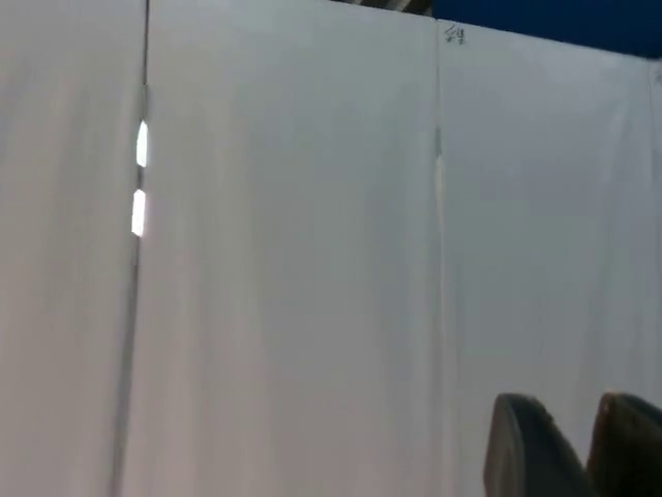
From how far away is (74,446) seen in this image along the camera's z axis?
650mm

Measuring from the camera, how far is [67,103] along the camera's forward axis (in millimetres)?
697

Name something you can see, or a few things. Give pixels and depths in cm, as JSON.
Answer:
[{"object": "grey partition wall", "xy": [290, 259], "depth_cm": 78.6}]

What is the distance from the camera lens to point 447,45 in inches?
36.32

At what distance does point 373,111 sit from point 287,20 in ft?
0.541

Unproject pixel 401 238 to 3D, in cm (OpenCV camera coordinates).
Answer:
(9.6, -3.7, 84.1)

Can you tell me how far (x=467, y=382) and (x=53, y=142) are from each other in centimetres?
57.8

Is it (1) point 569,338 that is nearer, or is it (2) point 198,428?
(2) point 198,428

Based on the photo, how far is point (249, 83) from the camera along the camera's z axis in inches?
31.79

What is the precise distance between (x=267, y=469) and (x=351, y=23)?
597 mm

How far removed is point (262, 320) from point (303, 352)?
6.5cm

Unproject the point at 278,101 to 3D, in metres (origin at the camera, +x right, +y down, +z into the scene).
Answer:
(-0.066, -0.213, 0.817)

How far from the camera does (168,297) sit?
28.33 inches

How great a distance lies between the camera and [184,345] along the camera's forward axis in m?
0.719

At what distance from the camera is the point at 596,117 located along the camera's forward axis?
988 millimetres

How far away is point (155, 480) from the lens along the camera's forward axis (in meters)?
0.684
